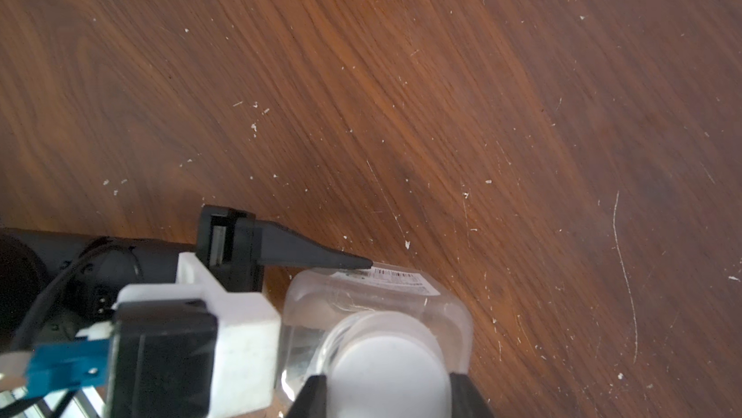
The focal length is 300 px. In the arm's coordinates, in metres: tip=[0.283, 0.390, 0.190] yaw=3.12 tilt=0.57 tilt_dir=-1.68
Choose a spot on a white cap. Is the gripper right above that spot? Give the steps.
White cap: at (388, 379)
Where the gripper would land: (377, 392)
Offset right in the image ~ 0.003 m
Offset up in the image ~ 0.006 m
Image right, in the arm's axes = (cos(yaw), sin(yaw)) = (cos(3.12), sin(3.12)) = (-1.000, 0.022)
Image up, in the arm's axes = (-sin(yaw), cos(yaw)) = (-0.022, -1.000)
Move = offset right * image right + offset up * image up = 0.003 * (-1.000, 0.022) + 0.006 * (-0.022, -1.000) = (-0.003, -0.006) m
Target = tip + move = (0.283, 0.390) + (-0.003, -0.006) = (0.280, 0.384) m
Distance to move = sqrt((-0.003)**2 + (-0.006)**2) = 0.007 m
Lined up (within 0.02 m)? 0.007 < 0.02, so yes
